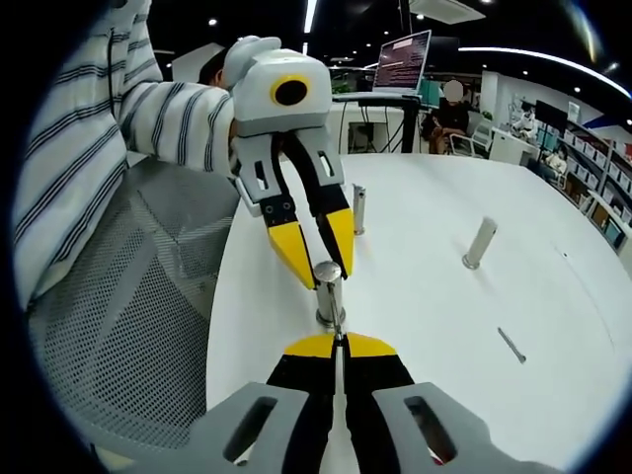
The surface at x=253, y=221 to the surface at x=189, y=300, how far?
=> About 5.9in
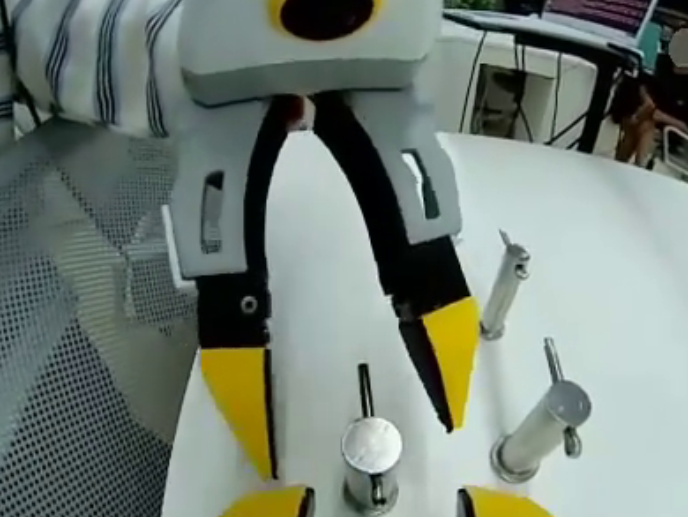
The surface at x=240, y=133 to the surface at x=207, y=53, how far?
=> About 1.3in
